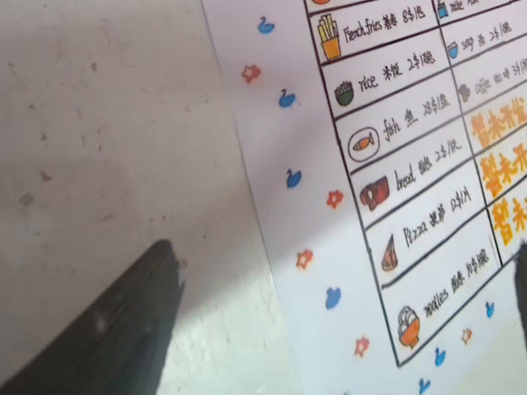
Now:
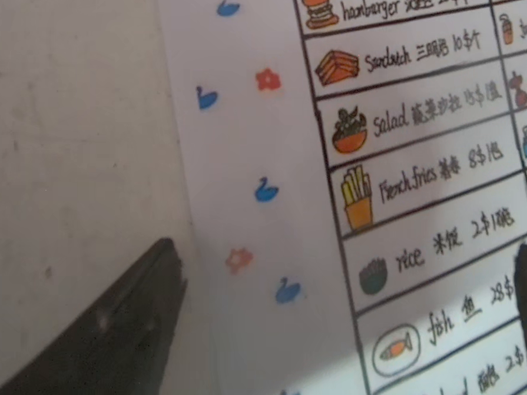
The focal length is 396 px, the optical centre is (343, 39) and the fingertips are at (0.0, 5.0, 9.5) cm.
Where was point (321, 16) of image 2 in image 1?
out of view
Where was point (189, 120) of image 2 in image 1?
out of view
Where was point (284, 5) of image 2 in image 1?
out of view
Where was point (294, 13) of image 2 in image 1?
out of view
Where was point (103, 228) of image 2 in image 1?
[134, 36]
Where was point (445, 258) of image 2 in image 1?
[391, 83]
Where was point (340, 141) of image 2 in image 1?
out of view
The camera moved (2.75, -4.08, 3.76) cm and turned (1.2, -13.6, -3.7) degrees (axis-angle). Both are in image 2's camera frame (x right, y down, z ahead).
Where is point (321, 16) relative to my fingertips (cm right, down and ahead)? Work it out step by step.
Match in image 1: out of view, so can't triangulate
Depth: about 11.9 cm
Right of the camera = (x - centre x) * depth / focal length = (321 - 343) * 11.9 / 396 = -0.7 cm
Down from the camera = (y - centre y) * depth / focal length = (16 - 39) * 11.9 / 396 = -0.7 cm
From the fingertips = (right, down, depth) - fingertips = (-0.7, -0.7, 11.9) - (0.0, 5.0, 9.5) = (-0.7, -5.7, 2.4) cm
Would the fingertips close on that exact spot? no
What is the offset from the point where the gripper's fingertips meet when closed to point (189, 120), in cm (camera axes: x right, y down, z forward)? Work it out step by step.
Match in image 1: out of view, so can't triangulate
Depth: about 10.4 cm
Right of the camera = (x - centre x) * depth / focal length = (189 - 343) * 10.4 / 396 = -4.0 cm
Down from the camera = (y - centre y) * depth / focal length = (120 - 39) * 10.4 / 396 = 2.1 cm
From the fingertips = (right, down, depth) - fingertips = (-4.0, 2.1, 10.4) - (0.0, 5.0, 9.5) = (-4.0, -2.9, 0.9) cm
Would the fingertips close on that exact spot? no
